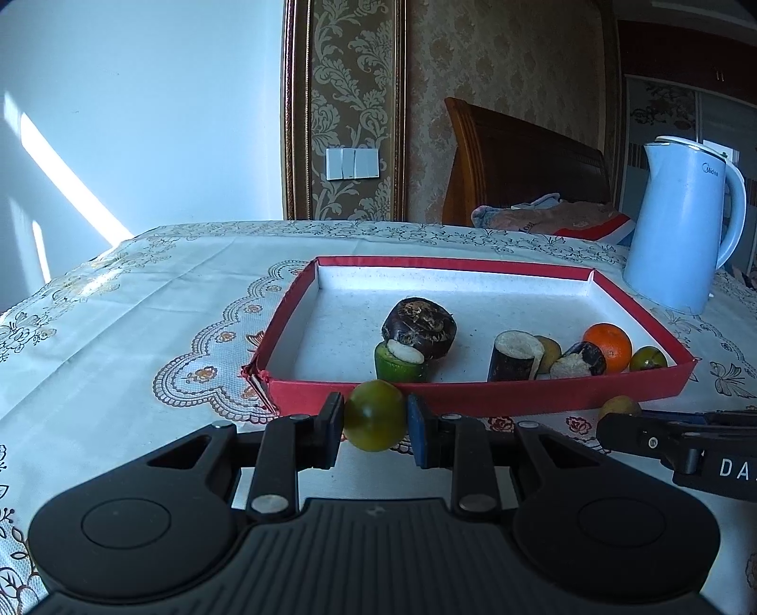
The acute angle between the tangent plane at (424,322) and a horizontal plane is 25°.
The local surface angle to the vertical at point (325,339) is 88°.
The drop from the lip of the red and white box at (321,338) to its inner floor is 3.2 centimeters.
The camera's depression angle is 27°.
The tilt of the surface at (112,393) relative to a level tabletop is 0°.
